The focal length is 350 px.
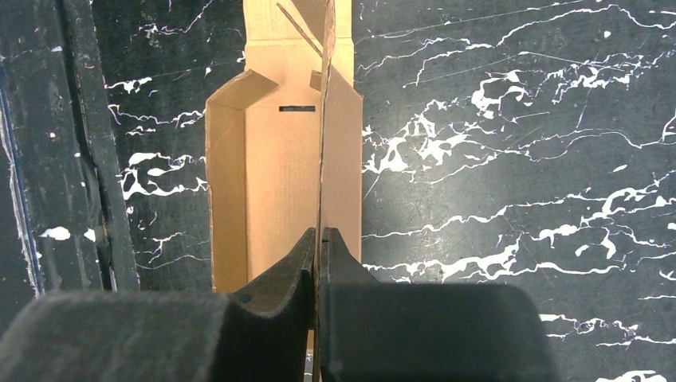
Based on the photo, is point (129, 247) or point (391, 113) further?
point (129, 247)

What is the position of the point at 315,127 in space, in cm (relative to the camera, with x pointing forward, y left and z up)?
(27.9, 1.9, 5.4)

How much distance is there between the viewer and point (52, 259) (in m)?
0.320

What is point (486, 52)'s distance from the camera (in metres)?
0.269

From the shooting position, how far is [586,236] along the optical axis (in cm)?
27.0

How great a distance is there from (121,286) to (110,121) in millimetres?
152

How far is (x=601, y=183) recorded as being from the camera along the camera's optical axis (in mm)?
266

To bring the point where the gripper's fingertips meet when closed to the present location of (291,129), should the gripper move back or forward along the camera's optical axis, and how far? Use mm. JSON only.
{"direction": "forward", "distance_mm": 129}

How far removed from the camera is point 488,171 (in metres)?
0.274

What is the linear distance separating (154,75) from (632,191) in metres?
0.402

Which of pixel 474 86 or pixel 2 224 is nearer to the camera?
pixel 474 86

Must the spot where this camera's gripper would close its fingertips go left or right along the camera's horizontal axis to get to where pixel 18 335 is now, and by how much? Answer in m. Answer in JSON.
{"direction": "left", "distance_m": 0.021}

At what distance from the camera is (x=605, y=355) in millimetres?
273

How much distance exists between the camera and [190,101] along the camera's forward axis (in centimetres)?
29.6

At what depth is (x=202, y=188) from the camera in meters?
0.299

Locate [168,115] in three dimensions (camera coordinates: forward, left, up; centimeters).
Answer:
(29.9, 14.8, 6.9)

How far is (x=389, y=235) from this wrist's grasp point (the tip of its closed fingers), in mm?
146

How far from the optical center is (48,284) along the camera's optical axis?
0.322 m

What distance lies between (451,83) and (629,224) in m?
0.176

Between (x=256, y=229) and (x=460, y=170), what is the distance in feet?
0.565

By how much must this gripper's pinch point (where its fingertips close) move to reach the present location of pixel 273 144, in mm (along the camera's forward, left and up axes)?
(131, 45, 58)

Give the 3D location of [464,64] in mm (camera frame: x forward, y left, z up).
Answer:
(271, -99, 102)

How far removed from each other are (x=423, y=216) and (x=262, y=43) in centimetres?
19.1

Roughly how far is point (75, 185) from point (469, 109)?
35.4 cm

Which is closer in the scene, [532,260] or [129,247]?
[532,260]
